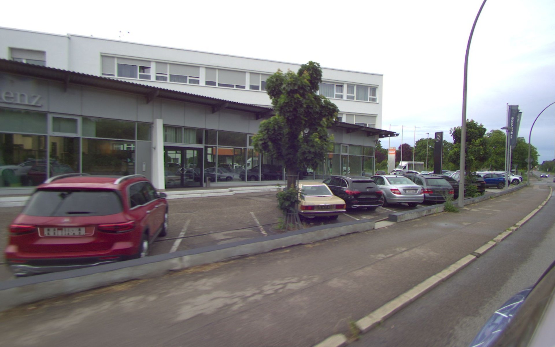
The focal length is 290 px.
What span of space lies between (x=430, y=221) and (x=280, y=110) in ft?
17.0

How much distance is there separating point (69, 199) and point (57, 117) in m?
10.8

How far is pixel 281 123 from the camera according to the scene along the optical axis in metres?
7.92

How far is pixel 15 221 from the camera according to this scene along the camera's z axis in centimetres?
404

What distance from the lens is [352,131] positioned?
2643 centimetres

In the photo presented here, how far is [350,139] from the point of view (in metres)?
26.9

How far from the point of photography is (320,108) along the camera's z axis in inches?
327

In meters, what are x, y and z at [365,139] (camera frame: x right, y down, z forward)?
(9.07, -2.92, 28.49)

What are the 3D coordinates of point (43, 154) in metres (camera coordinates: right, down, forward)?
(-10.12, -0.65, 12.60)

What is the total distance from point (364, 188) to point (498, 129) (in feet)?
222

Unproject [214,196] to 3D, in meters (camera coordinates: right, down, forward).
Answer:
(-3.31, 1.38, 15.88)

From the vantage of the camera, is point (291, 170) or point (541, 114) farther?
point (541, 114)

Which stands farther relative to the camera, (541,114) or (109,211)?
(541,114)

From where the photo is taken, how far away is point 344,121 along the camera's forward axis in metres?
23.6

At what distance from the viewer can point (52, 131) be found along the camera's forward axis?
42.0 feet

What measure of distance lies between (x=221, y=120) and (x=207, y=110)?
3.51 ft

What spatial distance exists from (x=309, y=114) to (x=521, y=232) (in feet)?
20.2

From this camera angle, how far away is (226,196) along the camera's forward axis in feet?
51.9

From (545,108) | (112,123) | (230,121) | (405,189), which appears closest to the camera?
(405,189)

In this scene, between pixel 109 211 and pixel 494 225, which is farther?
pixel 494 225

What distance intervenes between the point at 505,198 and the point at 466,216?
913 centimetres

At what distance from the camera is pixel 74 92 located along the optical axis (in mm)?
13134

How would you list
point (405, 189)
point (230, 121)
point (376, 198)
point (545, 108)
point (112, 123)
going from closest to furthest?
point (376, 198) → point (405, 189) → point (112, 123) → point (230, 121) → point (545, 108)
